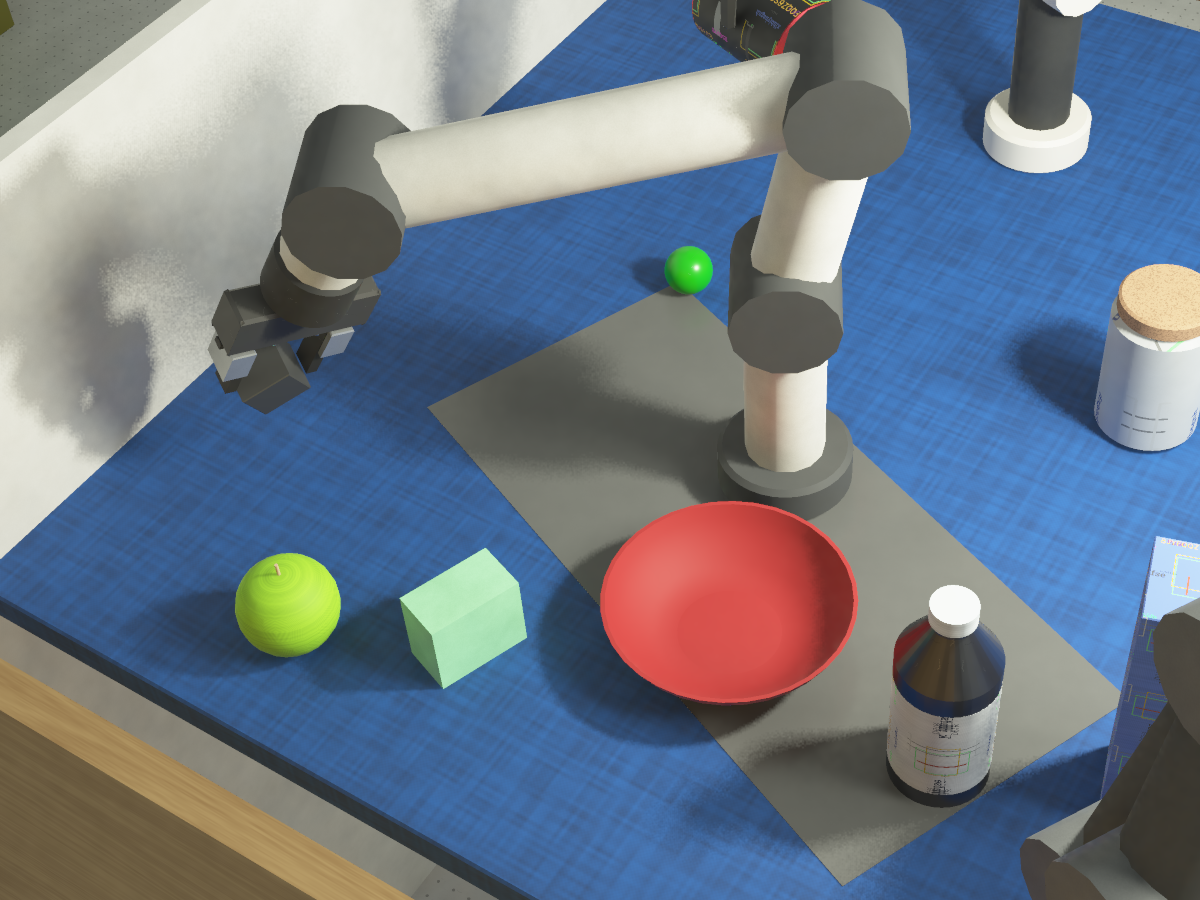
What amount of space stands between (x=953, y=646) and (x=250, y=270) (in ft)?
2.316

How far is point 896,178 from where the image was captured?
5.510 feet

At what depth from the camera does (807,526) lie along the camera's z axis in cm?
135.8

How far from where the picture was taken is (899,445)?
1463 millimetres

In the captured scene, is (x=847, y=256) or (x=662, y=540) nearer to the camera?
(x=662, y=540)

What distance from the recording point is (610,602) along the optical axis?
1.331 metres

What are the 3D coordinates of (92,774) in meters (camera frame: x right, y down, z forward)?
(-0.213, 0.136, 0.808)

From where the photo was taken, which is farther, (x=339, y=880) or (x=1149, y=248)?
(x=1149, y=248)

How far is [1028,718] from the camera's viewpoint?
1.284 m

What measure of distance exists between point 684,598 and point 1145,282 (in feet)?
1.318

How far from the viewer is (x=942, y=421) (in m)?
1.477

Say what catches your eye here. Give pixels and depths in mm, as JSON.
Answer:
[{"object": "jar", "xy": [1152, 360], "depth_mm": 1369}]

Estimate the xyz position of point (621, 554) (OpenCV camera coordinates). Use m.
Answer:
(0.015, 0.073, 1.351)

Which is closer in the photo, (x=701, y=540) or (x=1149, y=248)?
(x=701, y=540)

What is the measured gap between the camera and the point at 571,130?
118.2cm

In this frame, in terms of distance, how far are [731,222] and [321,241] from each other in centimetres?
53.5

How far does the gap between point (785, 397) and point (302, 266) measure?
0.347m

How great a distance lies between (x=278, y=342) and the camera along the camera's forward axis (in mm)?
1338
